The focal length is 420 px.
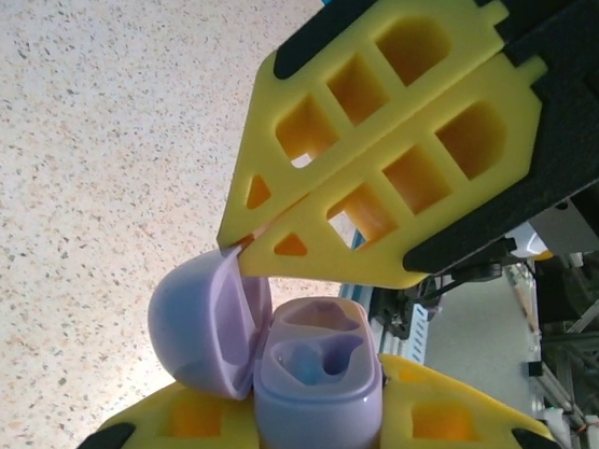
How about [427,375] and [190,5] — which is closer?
[427,375]

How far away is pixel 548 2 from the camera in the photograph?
0.216 feet

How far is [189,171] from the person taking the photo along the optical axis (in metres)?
0.334

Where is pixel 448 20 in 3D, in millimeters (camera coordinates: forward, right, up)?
(68, 25, 34)

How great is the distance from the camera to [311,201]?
0.077 meters

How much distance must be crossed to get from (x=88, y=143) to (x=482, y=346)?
0.627 m

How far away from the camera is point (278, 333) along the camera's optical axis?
76mm

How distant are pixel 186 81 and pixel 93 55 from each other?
7.7 centimetres

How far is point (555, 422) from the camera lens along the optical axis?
793mm

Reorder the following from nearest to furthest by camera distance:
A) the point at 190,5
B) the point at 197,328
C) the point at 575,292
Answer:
1. the point at 197,328
2. the point at 190,5
3. the point at 575,292

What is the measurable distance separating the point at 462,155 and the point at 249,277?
1.88 inches

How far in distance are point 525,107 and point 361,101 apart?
0.094 feet

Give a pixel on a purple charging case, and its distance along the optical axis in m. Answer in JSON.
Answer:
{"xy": [316, 400], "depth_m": 0.057}

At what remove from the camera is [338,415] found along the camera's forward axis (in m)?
0.057

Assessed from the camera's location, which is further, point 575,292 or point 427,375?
point 575,292

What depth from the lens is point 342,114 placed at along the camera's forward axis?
0.074 m

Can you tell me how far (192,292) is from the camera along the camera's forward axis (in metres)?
0.064

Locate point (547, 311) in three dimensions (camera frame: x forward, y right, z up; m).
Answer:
(3.200, 1.953, -0.687)
